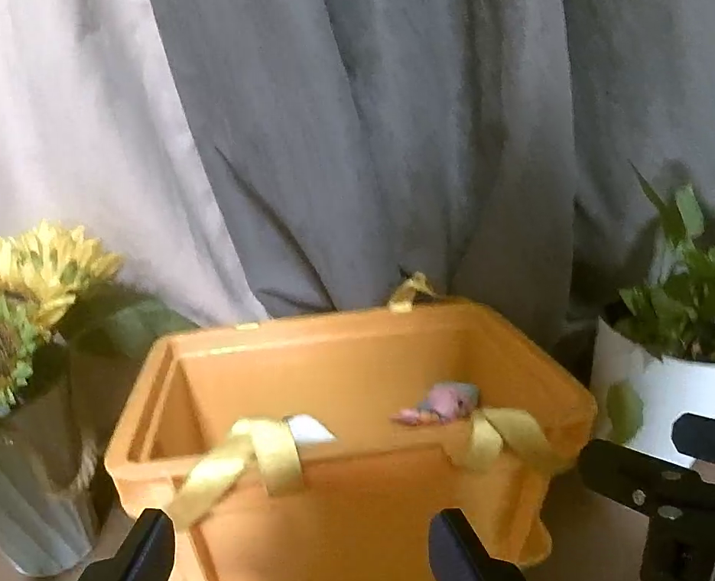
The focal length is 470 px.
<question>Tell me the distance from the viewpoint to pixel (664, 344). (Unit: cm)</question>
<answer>29.9cm</answer>
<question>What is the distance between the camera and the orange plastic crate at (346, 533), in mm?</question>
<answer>257mm</answer>
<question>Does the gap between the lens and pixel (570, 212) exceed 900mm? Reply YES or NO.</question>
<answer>NO</answer>
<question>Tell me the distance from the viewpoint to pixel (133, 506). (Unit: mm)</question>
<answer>211mm</answer>
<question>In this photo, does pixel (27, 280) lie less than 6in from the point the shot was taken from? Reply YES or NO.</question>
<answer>NO</answer>
